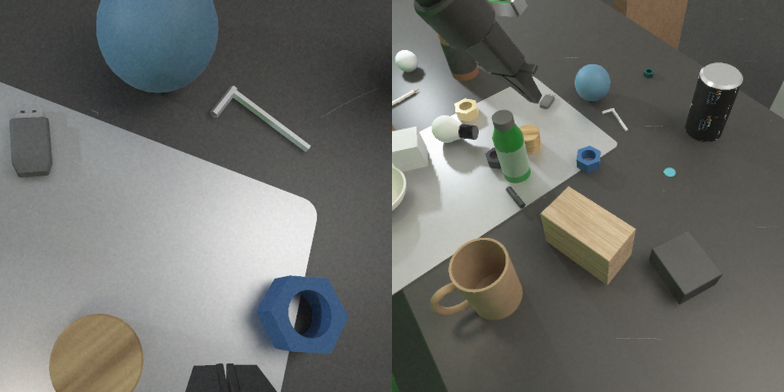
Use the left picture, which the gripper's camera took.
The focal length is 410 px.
Give the vertical distance between the gripper's pointing direction and the hex key @ (258, 113) in the hand-mounted camera view. Use inches. Use a full sentence. In the eye-in-hand camera, the up/down gap between the gripper's aim and the hex key @ (258, 113) is 3.3 in up.
Determine the displacement, expressed in the gripper frame, that brings the fingertips to the ball @ (157, 41). Use inches. Use a full sentence. The three-part move needed to put the fingertips on the ball @ (157, 41) is 0.9 in left, 4.5 in up and 4.4 in forward.
To aim straight at the plug @ (30, 141), how far up or down in the end effector's frame should the gripper travel? Use inches. Use a full sentence. Measured in the wrist cam image, the plug @ (30, 141)'s vertical distance from the end effector's aim line is 2.5 in up.
Within 0.92 in, is the end effector aimed at the cylinder @ (96, 356)? (yes/no) No
